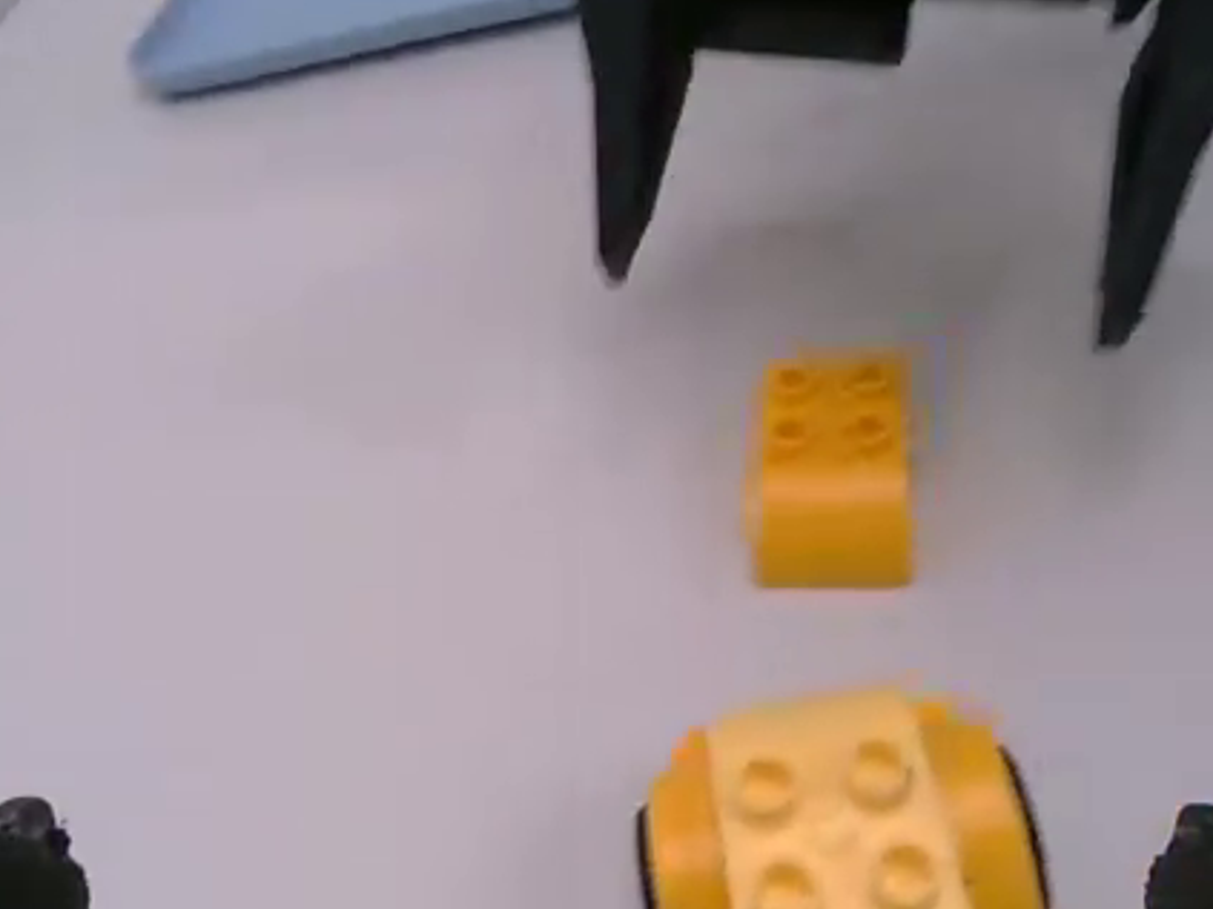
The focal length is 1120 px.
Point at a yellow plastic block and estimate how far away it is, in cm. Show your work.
Position in the image: (830, 463)
Endpoints: (828, 359), (828, 586)
Apparent size = 586 - 359 = 227 px
Physical size ≈ 5.1 cm
Depth = focal length × physical size / apparent size = 1120 × 5.1 / 227 = 25.2 cm
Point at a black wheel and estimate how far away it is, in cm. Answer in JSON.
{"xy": [1042, 873], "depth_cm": 17.5}
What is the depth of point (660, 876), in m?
0.169
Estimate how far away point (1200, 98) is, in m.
0.193
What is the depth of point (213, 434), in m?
0.321
